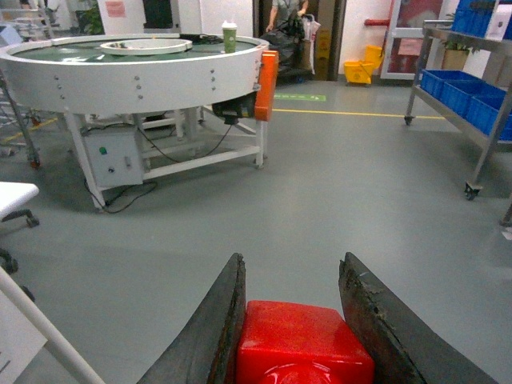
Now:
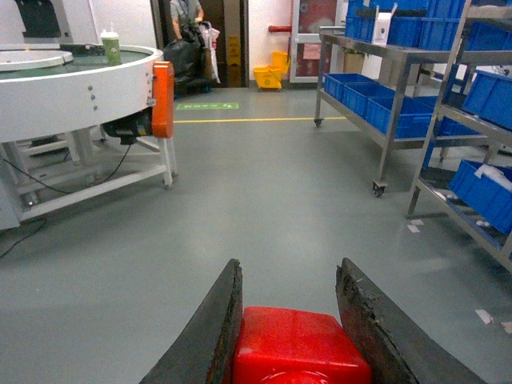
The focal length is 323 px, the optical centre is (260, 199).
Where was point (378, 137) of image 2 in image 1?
[479, 137]
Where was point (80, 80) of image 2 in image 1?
[204, 64]
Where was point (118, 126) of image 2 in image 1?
[224, 107]
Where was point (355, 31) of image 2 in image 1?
[465, 25]
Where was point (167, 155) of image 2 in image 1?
[262, 138]
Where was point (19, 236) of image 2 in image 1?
[138, 193]
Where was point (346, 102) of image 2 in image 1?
[445, 100]
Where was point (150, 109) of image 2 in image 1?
[255, 93]
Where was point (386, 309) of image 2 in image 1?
on the gripper
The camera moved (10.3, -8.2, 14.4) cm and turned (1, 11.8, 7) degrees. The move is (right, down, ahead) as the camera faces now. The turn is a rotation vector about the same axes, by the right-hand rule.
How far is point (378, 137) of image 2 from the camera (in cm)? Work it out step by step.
In image 1: (479, 137)
Lens distortion: small
Without the rotation = (479, 137) rotated by (-1, -11.8, -7) degrees = (385, 129)
Parallax in y = 129 - 137 = -8 px, too small to triangulate
Depth: about 209.2 cm
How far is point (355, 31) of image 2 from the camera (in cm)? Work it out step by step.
In image 1: (465, 25)
Lens distortion: small
Without the rotation = (465, 25) rotated by (-1, -11.8, -7) degrees = (361, 30)
Parallax in x = 361 - 355 = 6 px, too small to triangulate
Depth: about 265.9 cm
